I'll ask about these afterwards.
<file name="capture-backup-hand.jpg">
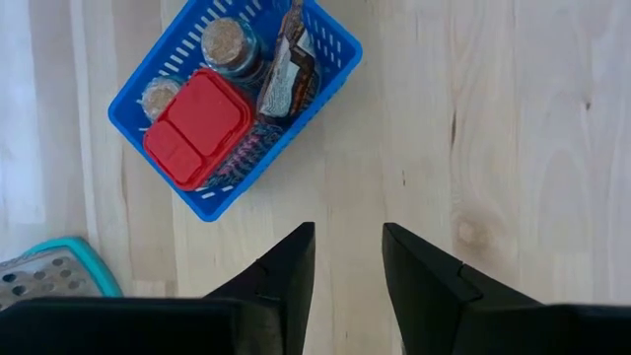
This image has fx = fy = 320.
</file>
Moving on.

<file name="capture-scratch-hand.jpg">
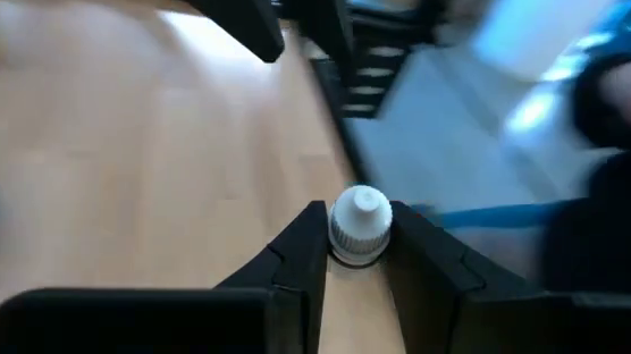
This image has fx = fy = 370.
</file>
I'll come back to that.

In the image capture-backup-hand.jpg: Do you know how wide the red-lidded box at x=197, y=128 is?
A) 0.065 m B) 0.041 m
A
